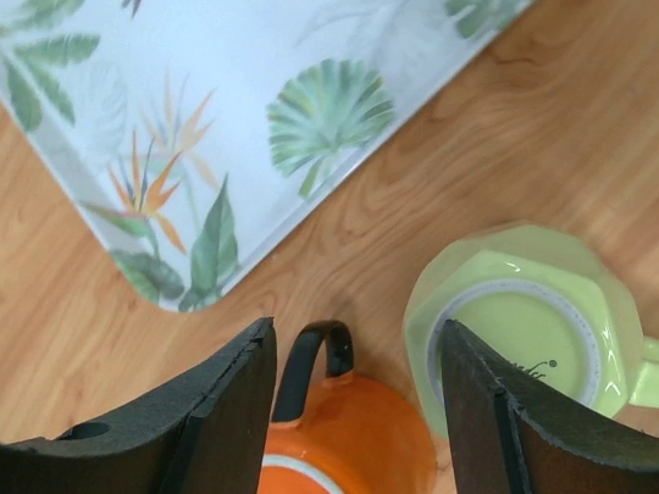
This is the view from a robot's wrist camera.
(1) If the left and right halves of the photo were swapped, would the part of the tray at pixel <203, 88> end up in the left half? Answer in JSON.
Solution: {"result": "no"}
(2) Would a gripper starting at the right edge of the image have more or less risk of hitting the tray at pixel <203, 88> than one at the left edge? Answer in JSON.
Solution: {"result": "less"}
